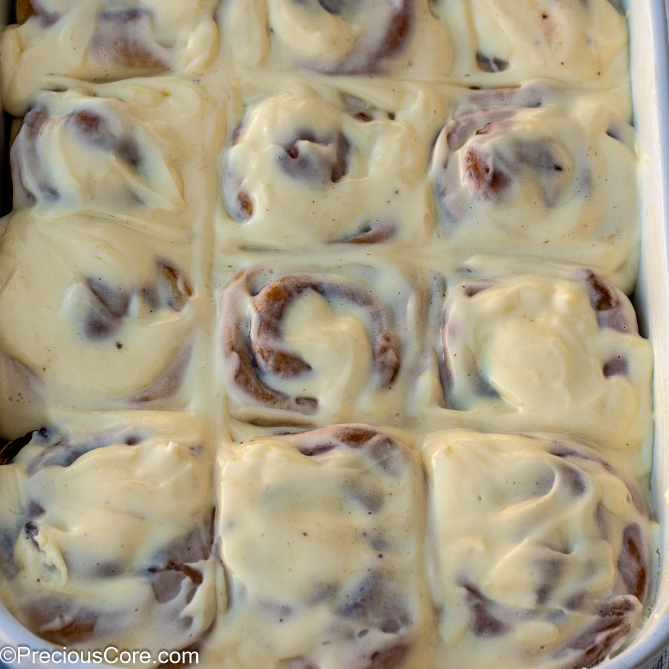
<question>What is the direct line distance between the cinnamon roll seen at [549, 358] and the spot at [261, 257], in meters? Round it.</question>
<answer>Roughly 0.11 meters in a straight line.</answer>
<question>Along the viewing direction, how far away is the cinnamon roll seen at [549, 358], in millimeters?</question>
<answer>Close to 430 millimeters.</answer>
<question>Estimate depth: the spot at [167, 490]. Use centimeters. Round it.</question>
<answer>About 40 centimeters.</answer>
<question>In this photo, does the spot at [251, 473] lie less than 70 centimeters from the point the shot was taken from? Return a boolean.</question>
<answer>true</answer>
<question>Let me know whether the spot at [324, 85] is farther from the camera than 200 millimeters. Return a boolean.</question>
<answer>true</answer>
